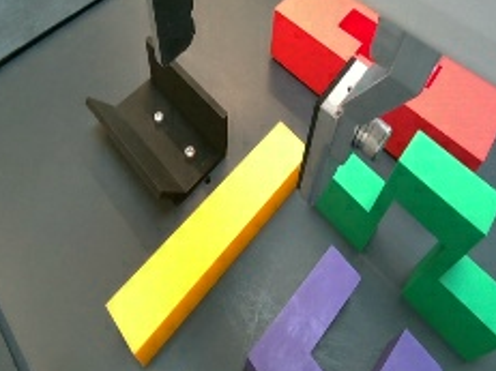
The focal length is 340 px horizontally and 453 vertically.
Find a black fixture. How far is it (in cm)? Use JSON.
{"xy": [162, 127], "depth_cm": 36.2}
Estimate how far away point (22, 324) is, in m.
0.280
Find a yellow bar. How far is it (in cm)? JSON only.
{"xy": [209, 247], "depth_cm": 27.0}
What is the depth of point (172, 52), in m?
0.180
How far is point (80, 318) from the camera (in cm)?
28.3
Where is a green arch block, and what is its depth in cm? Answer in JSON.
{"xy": [411, 204], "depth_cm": 23.8}
